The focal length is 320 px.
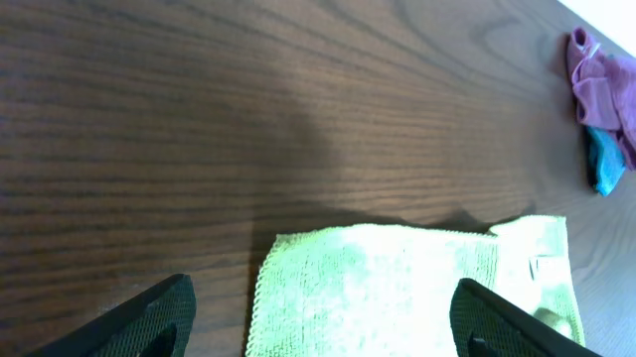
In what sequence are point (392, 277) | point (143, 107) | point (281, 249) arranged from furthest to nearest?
point (392, 277) → point (281, 249) → point (143, 107)

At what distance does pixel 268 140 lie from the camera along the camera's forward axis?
0.149 meters

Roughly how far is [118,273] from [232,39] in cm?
10.6

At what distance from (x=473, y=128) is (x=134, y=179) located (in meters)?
0.239

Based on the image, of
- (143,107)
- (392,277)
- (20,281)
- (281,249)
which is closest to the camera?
(20,281)

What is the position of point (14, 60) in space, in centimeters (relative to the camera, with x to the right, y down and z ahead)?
(-9.6, -3.7, 10.0)

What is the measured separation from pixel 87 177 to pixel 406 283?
0.157m

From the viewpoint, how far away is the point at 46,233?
99 millimetres

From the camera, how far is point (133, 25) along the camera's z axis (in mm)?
121

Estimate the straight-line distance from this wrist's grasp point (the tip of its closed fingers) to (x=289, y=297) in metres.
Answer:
0.050

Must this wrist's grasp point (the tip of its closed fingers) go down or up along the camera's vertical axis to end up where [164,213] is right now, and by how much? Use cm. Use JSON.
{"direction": "up", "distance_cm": 2.1}

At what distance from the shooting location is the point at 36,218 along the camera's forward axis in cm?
9.8

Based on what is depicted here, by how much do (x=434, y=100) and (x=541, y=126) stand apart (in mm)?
185

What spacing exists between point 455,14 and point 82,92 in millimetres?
270

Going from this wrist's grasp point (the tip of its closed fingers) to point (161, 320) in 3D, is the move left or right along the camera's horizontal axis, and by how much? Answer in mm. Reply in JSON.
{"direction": "left", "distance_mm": 38}

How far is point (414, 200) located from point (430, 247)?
0.030 m

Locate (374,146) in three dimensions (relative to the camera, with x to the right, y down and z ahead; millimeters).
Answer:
(31, -19, 188)

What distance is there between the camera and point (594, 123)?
40.4cm

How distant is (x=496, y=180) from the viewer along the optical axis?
0.266 m

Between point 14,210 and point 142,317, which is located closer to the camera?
point 142,317

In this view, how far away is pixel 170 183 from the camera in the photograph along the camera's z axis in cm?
12.2

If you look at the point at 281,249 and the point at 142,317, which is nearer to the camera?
the point at 142,317

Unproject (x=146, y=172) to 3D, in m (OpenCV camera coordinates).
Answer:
(-0.064, -0.003, 0.117)

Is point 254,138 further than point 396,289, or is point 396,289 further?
point 396,289

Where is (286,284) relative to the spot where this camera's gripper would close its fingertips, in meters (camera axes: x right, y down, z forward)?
(-0.014, 0.012, 0.045)

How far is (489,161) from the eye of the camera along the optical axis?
26.3cm

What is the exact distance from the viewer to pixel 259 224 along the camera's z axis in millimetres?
140
